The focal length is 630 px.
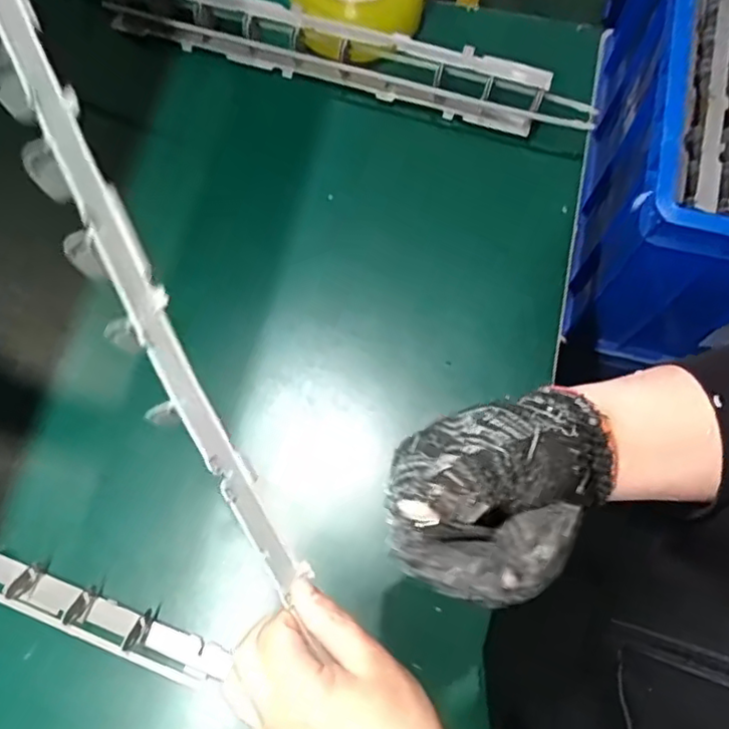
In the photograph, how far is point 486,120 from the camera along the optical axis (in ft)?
2.054

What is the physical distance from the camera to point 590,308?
79.0 cm

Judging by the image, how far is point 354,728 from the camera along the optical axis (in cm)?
27.5

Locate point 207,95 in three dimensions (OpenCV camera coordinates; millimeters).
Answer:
(-154, -258, 636)

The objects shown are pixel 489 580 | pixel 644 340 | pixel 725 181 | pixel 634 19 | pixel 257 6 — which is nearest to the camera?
pixel 489 580

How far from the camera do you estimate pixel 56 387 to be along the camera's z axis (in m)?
0.536

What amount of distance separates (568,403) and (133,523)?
14.12 inches

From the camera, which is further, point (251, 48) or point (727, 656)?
point (251, 48)

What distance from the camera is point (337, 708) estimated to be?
10.93 inches

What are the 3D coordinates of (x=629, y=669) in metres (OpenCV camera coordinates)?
(0.110, 0.128, 0.258)

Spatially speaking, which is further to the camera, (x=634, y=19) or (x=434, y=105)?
(x=634, y=19)

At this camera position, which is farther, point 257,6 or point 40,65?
point 257,6

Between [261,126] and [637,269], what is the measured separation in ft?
1.428

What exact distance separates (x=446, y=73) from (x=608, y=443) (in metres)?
0.445

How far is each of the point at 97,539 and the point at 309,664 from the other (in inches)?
10.48

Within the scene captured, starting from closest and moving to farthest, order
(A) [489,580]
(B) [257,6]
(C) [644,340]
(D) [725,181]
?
(A) [489,580]
(B) [257,6]
(D) [725,181]
(C) [644,340]

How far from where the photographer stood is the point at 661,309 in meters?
0.780

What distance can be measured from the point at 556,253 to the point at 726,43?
0.351 metres

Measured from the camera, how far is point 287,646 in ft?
0.963

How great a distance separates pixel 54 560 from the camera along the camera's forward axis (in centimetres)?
47.2

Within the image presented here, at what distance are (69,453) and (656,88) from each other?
26.18 inches

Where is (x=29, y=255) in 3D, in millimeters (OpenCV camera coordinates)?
(-295, -94, 559)

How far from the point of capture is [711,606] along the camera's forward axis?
234mm
